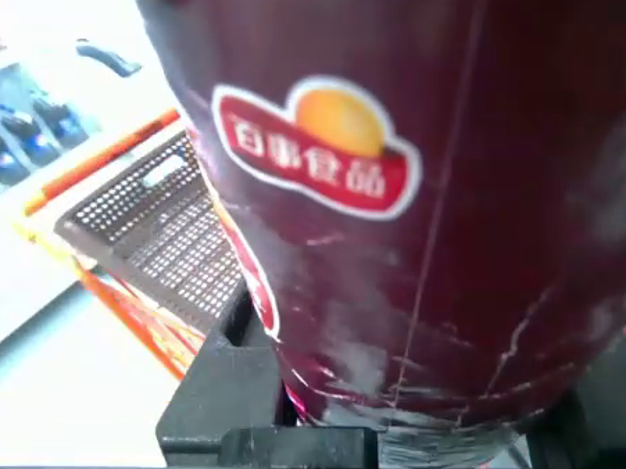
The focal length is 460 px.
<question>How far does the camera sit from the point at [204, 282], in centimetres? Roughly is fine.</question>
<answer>60</answer>
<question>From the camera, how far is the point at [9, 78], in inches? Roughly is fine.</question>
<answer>60</answer>
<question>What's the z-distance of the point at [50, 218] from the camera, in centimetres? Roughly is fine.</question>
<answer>65</answer>
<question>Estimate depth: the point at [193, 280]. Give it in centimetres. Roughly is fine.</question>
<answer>60</answer>
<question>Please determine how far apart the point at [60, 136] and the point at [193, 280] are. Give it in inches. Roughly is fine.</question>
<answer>51</answer>
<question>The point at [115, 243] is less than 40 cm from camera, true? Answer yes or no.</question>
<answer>No.</answer>
